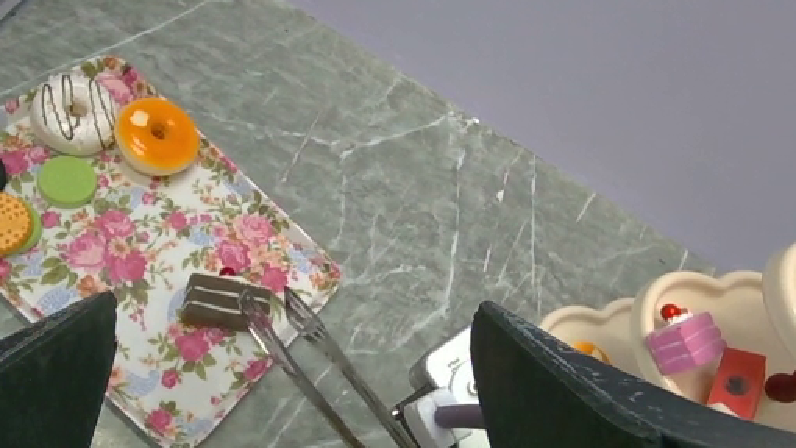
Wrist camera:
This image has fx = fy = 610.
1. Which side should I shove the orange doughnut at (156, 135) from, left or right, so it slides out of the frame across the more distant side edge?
left
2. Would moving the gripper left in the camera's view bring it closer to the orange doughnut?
yes
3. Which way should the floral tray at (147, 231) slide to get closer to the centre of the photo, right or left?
right
